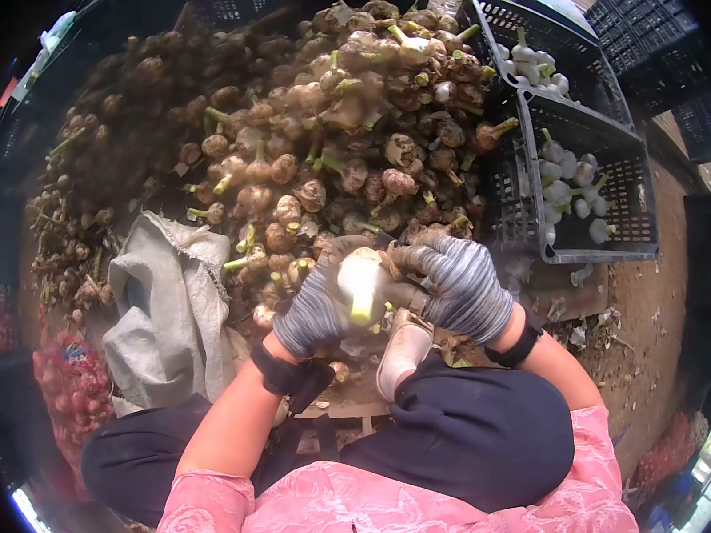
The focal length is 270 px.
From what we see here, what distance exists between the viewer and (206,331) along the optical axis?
0.405m

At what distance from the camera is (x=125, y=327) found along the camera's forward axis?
39.2 cm

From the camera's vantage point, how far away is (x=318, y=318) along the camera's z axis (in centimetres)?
25.7

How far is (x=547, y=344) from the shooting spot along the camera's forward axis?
0.216 m

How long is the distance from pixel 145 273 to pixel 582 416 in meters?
0.676

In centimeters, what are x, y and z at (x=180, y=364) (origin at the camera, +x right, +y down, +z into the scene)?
(-31.9, 17.1, 39.8)

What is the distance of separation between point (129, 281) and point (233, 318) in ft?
0.874

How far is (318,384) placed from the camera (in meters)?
0.299

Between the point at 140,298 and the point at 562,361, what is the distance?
722 mm

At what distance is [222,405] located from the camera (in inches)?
9.15

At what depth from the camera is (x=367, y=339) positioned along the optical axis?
54.0cm

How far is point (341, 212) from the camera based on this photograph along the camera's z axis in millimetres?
488

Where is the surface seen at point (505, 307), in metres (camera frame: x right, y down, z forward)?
(0.140, 0.037, 0.227)

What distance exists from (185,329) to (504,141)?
26.00 inches

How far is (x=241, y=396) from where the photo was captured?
0.777 ft

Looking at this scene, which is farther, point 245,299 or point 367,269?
point 245,299

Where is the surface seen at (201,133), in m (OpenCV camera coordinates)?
(-0.324, -0.283, 0.459)

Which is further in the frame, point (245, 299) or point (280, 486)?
point (245, 299)

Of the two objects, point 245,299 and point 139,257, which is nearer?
point 139,257

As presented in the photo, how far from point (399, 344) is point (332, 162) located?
13.63 inches

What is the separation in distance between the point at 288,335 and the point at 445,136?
411 mm
